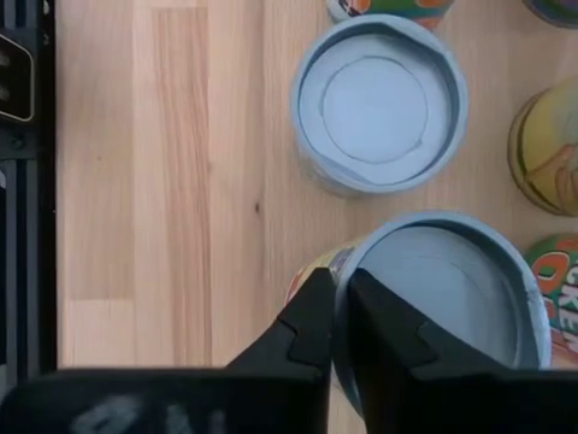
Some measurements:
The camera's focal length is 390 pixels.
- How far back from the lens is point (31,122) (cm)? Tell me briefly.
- The estimated depth of point (31,122) from the camera is 23.2cm.
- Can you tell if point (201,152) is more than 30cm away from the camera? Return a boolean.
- false
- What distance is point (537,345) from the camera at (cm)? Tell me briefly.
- Looking through the camera, point (537,345) is about 10.3cm away.
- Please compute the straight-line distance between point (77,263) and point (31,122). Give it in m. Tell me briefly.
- The segment joining point (77,263) and point (31,122) has a length of 0.087m.
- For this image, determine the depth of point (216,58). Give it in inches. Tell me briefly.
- Along the camera's viewing axis, point (216,58) is 9.6in out.
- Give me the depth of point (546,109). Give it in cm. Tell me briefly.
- The camera is separated from point (546,109) by 16.9cm.
